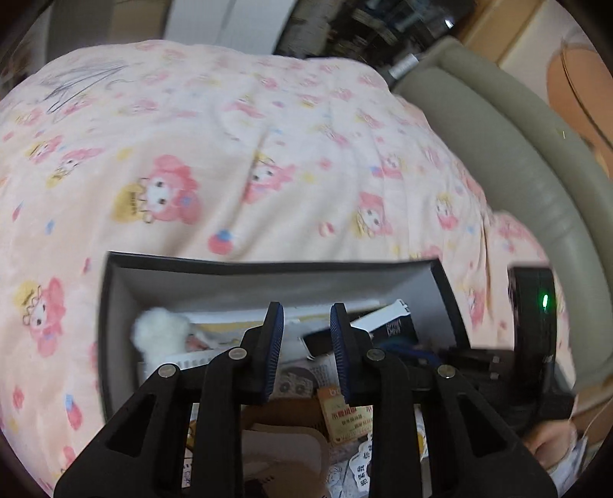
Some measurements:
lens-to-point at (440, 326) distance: 8.5 in.
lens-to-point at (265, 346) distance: 3.3 in.
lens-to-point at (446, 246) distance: 14.3 in.
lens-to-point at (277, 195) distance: 11.1 in.
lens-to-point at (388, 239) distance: 13.3 in.
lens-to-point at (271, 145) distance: 13.4 in.
